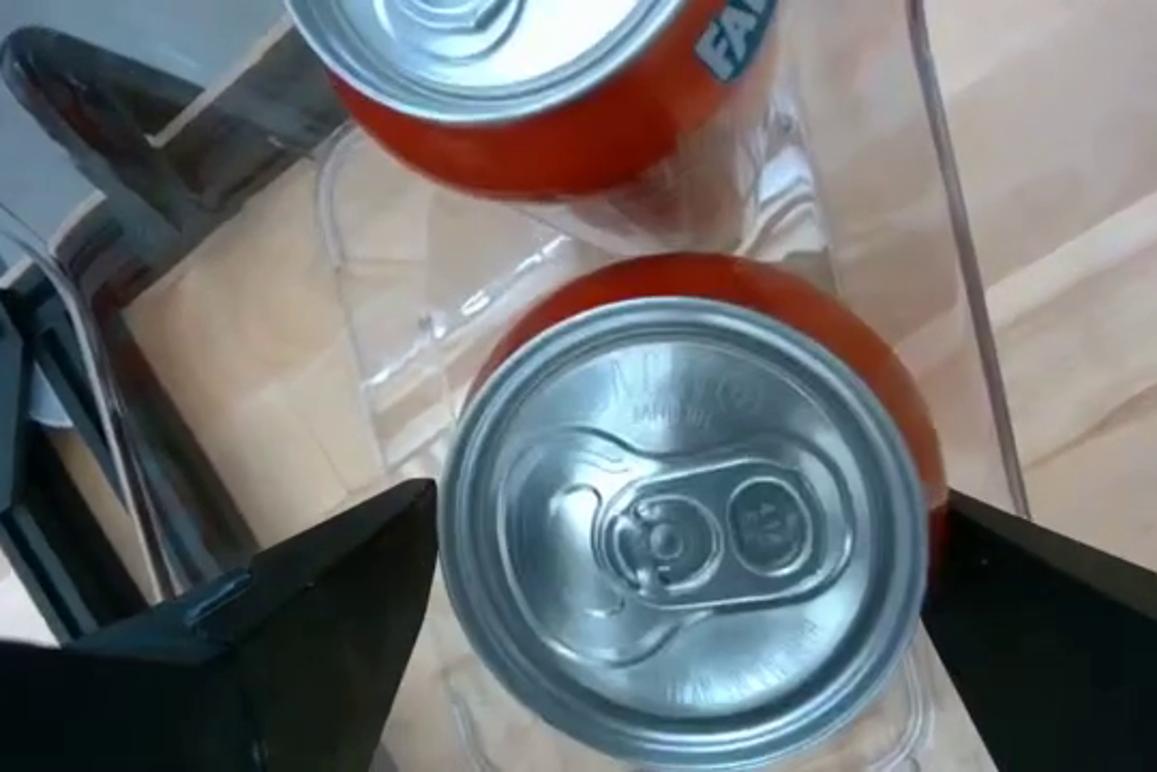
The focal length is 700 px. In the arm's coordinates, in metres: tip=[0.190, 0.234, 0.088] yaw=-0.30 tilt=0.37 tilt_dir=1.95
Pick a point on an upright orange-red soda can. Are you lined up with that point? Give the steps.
Upright orange-red soda can: at (695, 535)
Spot straight below the gripper: (646, 514)
Gap right in the image ≈ 0.010 m
Gap up in the image ≈ 0.003 m
Image right, in the arm's axes = (cos(yaw), sin(yaw)) = (cos(-0.30), sin(-0.30)) = (0.955, -0.296)
Image up, in the arm's axes = (-sin(yaw), cos(yaw)) = (0.296, 0.955)
Move = gap right × image right + gap up × image up = 0.010 × (0.955, -0.296) + 0.003 × (0.296, 0.955) = (0.010, 0.000) m
New position = tip + move = (0.190, 0.234) + (0.010, 0.000) = (0.200, 0.234) m
Distance to move = √(0.010² + 0.000²) = 0.010 m
Lined up (within 0.02 m)? 0.010 < 0.02, so yes
